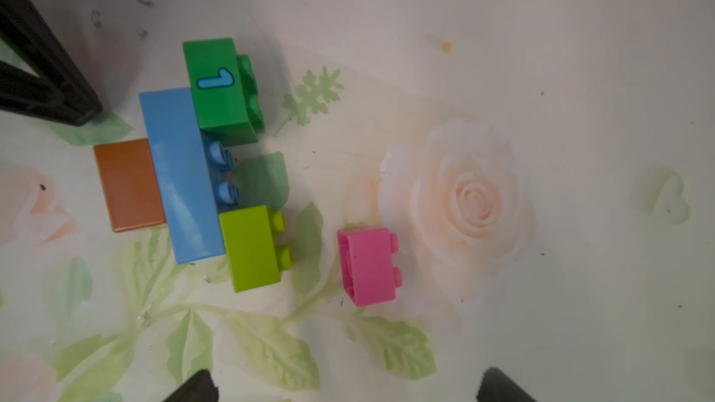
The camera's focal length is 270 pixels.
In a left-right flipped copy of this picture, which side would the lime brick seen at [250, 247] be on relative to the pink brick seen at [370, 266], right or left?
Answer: Right
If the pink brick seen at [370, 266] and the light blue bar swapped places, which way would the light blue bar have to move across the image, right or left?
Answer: Right
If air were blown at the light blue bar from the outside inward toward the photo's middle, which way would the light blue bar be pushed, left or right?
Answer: Right
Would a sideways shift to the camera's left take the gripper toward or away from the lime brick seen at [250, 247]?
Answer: Toward
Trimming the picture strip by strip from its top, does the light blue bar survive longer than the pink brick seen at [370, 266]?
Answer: No
